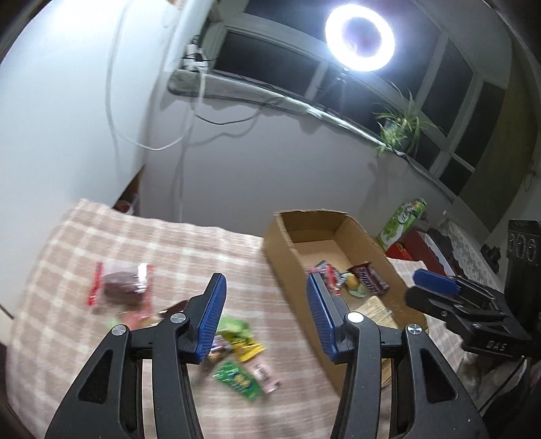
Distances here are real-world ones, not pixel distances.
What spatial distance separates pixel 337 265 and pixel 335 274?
47 millimetres

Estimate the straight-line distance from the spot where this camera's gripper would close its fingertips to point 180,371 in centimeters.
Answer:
8.6

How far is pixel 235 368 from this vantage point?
16.9 centimetres

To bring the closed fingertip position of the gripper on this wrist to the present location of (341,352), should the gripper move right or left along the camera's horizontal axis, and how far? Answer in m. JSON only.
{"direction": "right", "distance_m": 0.027}

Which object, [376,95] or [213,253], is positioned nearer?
[213,253]

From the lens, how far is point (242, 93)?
516 millimetres

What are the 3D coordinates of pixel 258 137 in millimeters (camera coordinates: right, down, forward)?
(-27, -276, 615)

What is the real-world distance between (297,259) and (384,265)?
18.0 cm

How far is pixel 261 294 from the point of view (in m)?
0.254

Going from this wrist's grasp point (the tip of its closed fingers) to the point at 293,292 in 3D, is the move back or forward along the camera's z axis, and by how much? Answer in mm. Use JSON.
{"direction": "forward", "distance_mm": 114}

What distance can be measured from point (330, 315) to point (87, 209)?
0.343 metres

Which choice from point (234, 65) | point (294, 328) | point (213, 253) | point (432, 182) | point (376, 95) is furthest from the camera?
point (376, 95)

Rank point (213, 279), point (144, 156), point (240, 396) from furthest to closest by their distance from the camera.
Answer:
point (144, 156) → point (240, 396) → point (213, 279)

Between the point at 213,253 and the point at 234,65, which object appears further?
the point at 234,65

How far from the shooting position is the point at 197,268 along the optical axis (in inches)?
9.79

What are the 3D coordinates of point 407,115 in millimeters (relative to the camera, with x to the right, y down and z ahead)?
(589, -457, 630)

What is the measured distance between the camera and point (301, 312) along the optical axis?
0.766ft

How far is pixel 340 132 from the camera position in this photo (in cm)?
62.9

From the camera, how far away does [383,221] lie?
94.7 cm

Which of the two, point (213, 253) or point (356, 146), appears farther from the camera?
point (356, 146)

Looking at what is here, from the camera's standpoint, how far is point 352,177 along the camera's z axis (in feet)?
2.469

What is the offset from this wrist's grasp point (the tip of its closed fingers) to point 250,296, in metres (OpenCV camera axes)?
(-0.019, 0.054, 0.117)

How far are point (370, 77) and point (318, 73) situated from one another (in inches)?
16.43

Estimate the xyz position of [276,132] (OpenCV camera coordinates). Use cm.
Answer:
(3.2, -29.2, 61.2)

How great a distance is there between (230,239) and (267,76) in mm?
1276

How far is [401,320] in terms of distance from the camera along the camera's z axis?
25.9cm

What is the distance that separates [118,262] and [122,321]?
7.9 cm
